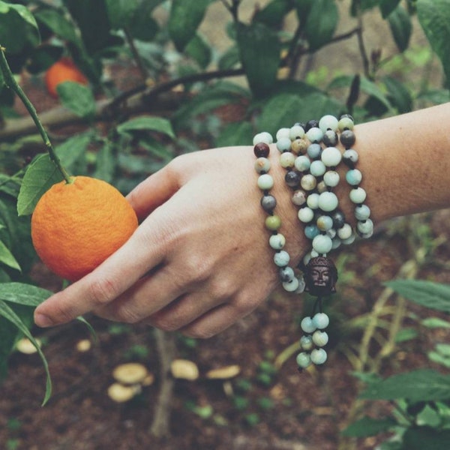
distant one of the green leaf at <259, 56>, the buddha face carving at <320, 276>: green leaf
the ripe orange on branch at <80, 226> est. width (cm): 6
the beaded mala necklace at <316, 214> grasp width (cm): 6
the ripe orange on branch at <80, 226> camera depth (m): 0.47
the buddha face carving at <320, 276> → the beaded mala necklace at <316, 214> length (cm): 4
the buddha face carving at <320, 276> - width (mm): 18
